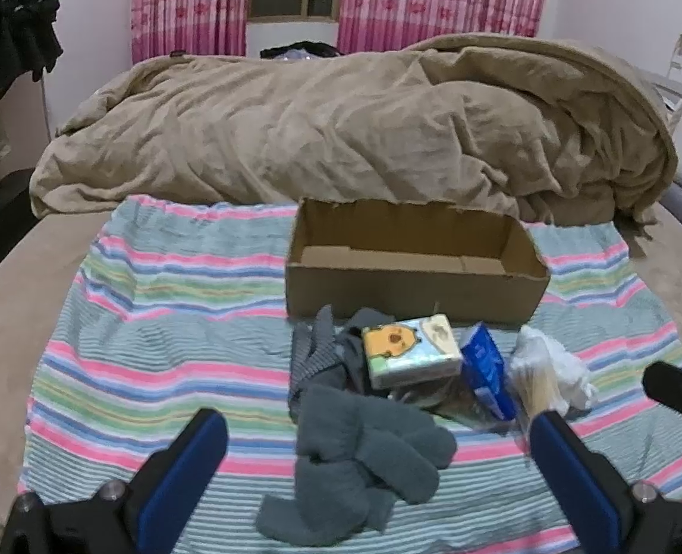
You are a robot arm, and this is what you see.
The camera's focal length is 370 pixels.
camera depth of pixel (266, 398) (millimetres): 273
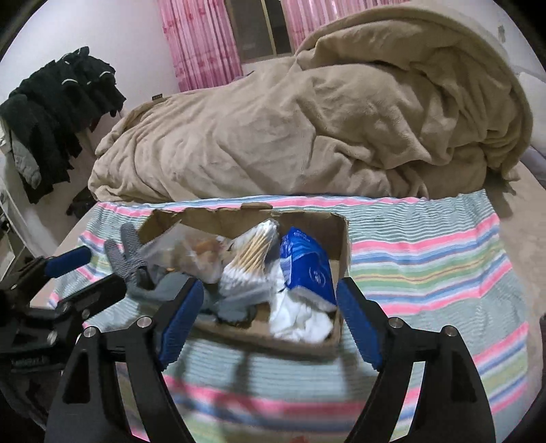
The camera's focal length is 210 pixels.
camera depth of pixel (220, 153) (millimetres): 346
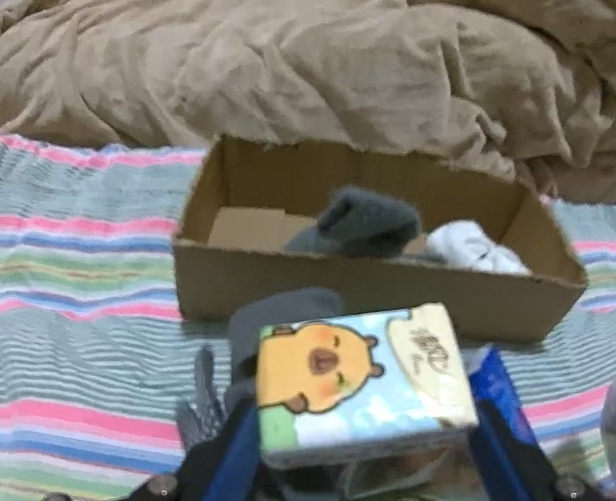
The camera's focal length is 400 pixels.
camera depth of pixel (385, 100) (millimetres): 383
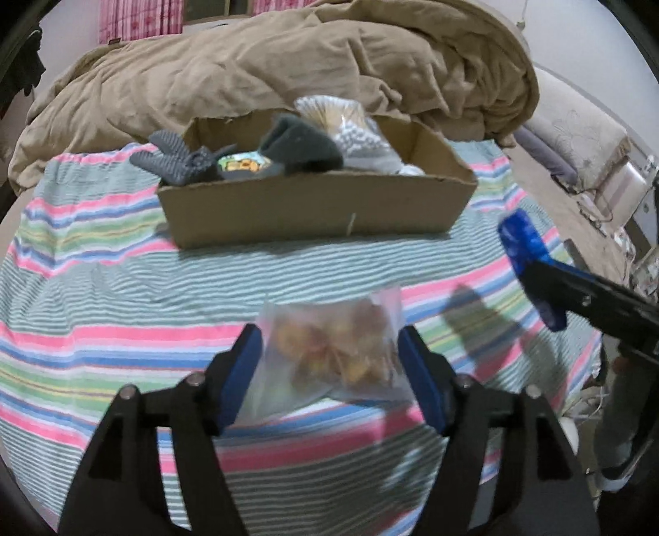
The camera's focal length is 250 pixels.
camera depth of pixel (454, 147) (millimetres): 365
